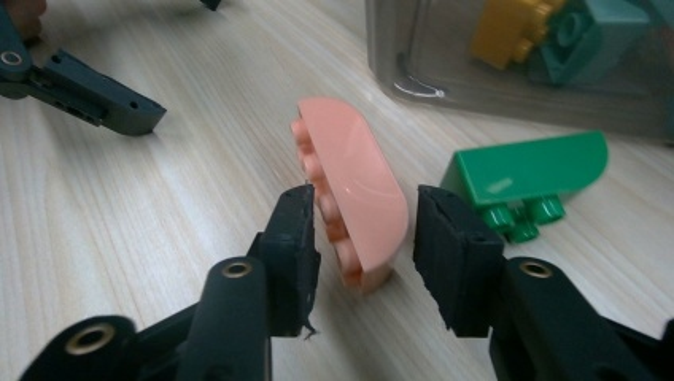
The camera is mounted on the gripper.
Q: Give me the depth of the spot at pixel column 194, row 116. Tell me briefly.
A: Approximately 161mm.
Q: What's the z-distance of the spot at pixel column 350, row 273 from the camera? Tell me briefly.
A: Somewhere near 90mm.
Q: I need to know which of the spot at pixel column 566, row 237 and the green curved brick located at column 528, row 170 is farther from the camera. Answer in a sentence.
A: It would be the spot at pixel column 566, row 237.
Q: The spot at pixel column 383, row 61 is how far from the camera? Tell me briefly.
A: Estimated at 140mm.
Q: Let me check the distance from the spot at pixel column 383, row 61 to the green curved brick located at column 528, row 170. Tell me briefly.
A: ~71mm
